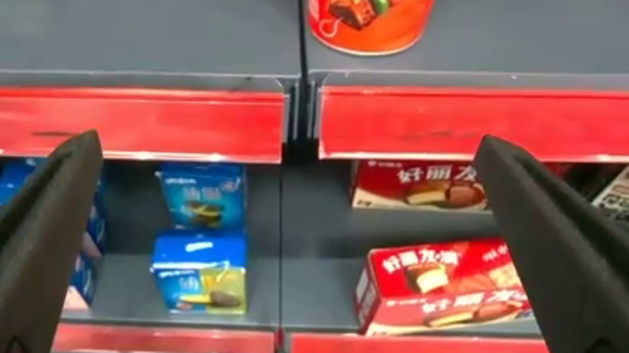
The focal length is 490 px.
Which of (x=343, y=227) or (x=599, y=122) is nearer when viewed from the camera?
(x=599, y=122)

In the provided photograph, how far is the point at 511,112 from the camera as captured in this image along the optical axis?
26.8 centimetres

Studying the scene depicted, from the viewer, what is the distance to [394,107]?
0.26 meters

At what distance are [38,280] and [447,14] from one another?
0.887 feet

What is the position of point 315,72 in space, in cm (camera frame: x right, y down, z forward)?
(0.0, -5.5, 25.6)

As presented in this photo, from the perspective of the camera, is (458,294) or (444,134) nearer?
(444,134)

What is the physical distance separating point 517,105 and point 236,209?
37.8 cm

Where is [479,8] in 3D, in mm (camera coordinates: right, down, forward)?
(97, -100, 298)

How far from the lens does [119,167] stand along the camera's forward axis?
683 mm

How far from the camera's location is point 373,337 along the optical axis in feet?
1.93

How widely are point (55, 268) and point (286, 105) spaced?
7.07 inches

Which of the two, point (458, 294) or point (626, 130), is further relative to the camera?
point (458, 294)

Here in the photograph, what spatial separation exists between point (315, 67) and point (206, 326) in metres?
0.41

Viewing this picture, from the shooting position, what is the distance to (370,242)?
0.66 m

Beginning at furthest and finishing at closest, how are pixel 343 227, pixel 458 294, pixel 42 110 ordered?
1. pixel 343 227
2. pixel 458 294
3. pixel 42 110

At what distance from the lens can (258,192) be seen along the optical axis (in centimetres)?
68.5

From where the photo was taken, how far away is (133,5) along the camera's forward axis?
0.28 metres

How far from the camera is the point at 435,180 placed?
64.7cm

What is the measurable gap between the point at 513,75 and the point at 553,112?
0.098ft

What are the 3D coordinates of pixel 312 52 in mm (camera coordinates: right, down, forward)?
(-2, -67, 264)

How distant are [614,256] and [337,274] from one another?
0.55 m

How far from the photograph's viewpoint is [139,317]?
0.57 metres

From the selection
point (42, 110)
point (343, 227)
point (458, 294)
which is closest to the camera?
point (42, 110)
